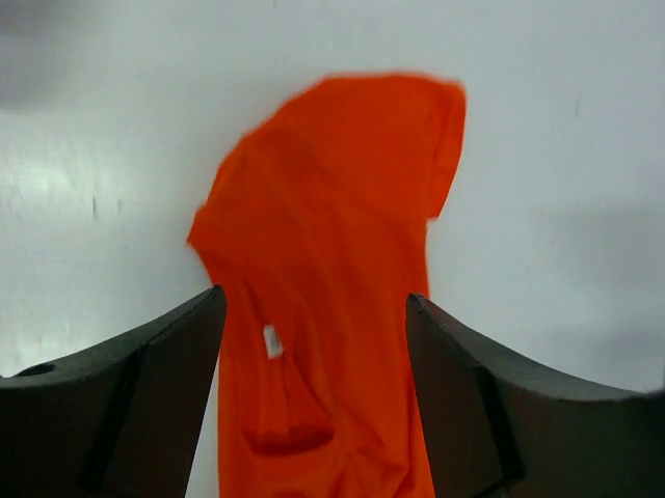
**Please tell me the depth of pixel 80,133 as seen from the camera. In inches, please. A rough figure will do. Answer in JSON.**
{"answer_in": 11}

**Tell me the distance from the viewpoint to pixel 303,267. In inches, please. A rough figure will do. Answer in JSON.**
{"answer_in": 13}

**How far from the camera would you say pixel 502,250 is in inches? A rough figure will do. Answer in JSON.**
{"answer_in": 18}

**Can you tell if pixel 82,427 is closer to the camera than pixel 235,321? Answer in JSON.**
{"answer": true}

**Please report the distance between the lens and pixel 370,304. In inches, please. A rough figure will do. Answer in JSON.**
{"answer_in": 14}

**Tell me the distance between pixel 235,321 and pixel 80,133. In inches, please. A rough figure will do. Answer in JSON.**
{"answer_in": 7}

